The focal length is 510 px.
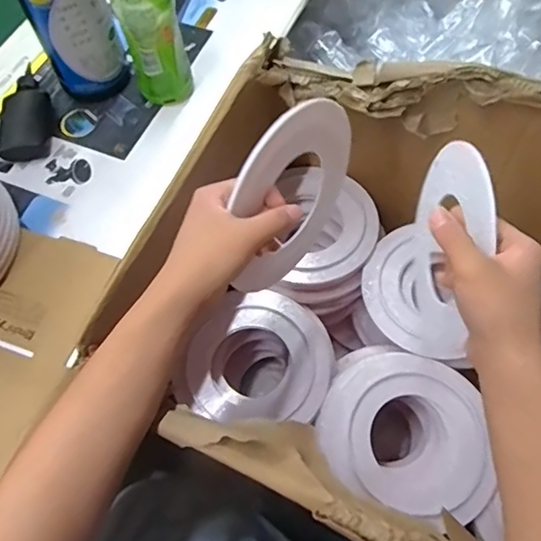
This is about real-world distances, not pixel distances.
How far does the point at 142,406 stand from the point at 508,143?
1.732ft

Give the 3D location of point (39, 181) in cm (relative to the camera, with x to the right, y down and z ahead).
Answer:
(-25.6, -9.9, 57.0)

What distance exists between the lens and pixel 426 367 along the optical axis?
2.034 feet

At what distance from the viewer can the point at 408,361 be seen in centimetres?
62.9

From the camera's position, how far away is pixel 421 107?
621mm

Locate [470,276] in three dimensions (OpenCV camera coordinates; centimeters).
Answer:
(14.1, 0.5, 36.3)

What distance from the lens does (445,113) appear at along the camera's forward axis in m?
0.62

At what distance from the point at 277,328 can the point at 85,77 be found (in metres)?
0.38

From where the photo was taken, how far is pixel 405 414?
2.517ft

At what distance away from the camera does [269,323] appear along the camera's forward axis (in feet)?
2.20

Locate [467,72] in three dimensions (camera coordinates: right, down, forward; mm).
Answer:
(218, -219, 568)

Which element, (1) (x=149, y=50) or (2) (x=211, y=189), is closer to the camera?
(2) (x=211, y=189)

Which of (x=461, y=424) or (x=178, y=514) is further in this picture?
(x=461, y=424)

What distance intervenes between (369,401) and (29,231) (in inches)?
16.81

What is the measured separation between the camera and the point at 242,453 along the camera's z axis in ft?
1.28

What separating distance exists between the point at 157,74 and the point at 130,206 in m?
0.15

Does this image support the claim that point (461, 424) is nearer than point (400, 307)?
Yes

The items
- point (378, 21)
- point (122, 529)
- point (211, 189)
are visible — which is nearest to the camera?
point (211, 189)

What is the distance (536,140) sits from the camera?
61.6 cm

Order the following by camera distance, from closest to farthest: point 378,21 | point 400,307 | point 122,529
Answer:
point 122,529, point 400,307, point 378,21

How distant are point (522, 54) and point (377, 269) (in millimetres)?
383

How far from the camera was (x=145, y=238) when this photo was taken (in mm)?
463

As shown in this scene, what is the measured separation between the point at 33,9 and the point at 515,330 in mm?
539
